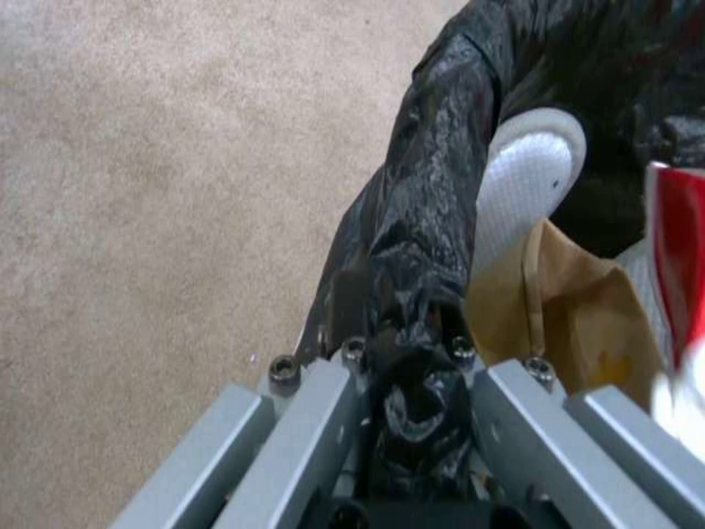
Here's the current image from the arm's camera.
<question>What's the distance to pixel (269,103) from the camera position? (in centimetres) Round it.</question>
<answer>Pixel (269,103) has a depth from the camera of 65 centimetres.</answer>
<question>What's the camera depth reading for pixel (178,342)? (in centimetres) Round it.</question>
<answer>From the viewpoint of this photo, pixel (178,342) is 43 centimetres away.</answer>
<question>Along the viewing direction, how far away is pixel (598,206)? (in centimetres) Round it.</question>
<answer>The depth at pixel (598,206) is 20 centimetres.</answer>
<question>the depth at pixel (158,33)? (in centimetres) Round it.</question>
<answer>The distance from the camera to pixel (158,33) is 63 centimetres.</answer>
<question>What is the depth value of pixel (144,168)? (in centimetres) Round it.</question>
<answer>From where the picture was taken, pixel (144,168) is about 51 centimetres away.</answer>
